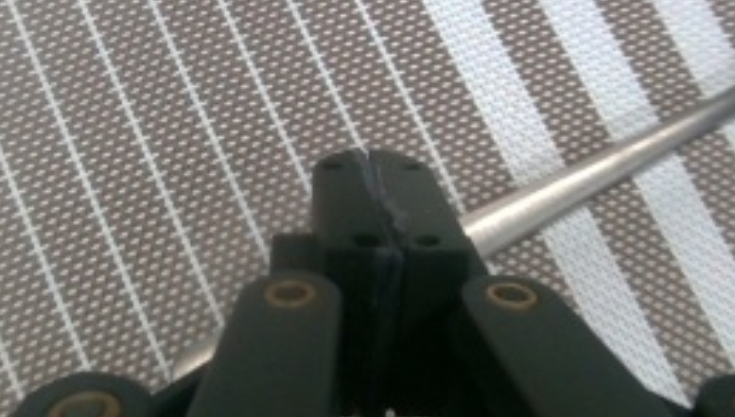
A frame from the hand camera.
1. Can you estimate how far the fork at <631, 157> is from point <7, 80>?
About 4.7 in apart.
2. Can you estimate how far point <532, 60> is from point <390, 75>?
About 1.1 in apart.
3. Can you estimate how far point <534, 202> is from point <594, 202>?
About 0.5 in apart.
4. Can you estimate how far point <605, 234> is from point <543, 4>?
About 1.9 in apart.
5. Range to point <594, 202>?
Somewhere near 4.8 in.
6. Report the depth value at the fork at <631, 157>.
Approximately 4.9 in.
